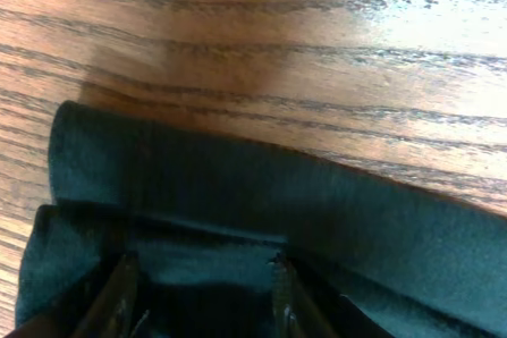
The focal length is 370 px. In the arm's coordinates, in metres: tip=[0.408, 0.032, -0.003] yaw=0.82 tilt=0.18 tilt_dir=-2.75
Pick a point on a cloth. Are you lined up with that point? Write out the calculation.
Cloth: pixel (448, 273)
Going straight down, the gripper lands at: (205, 264)
Error right in the image ≈ 0.058 m
Error up in the image ≈ 0.006 m (as if seen from straight overhead; perspective puts the point's pixel below the landing spot)
Image right, in the arm's axes = (cos(yaw), sin(yaw)) = (cos(0.82), sin(0.82)) = (0.682, 0.731)
Image up, in the arm's axes = (-sin(yaw), cos(yaw)) = (-0.731, 0.682)
Move = error right × image right + error up × image up = 0.058 × (0.682, 0.731) + 0.006 × (-0.731, 0.682) = (0.035, 0.046) m
New position = tip + move = (0.408, 0.032) + (0.035, 0.046) = (0.443, 0.078) m
Distance to move = √(0.035² + 0.046²) = 0.058 m
Lined up (within 0.02 m)? 0.058 ≥ 0.02, so no
